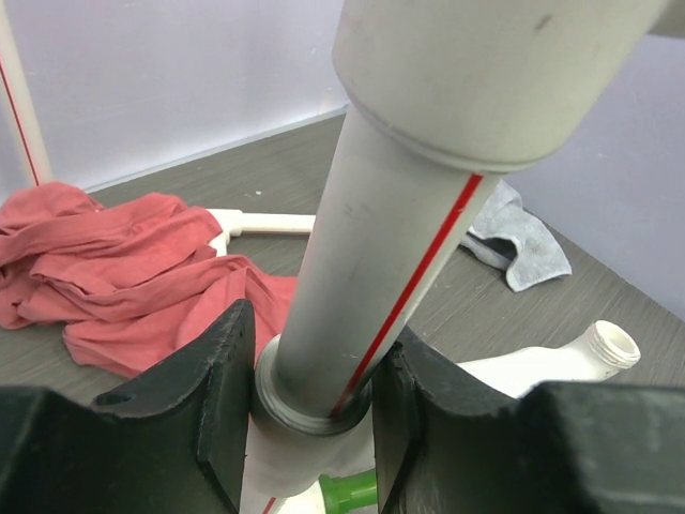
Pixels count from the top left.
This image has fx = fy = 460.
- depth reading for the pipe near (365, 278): 8.3 centimetres.
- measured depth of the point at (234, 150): 71.4 centimetres.
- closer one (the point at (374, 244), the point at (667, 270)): The point at (374, 244).
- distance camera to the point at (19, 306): 41.1 centimetres.
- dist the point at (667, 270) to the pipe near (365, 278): 81.3 centimetres.
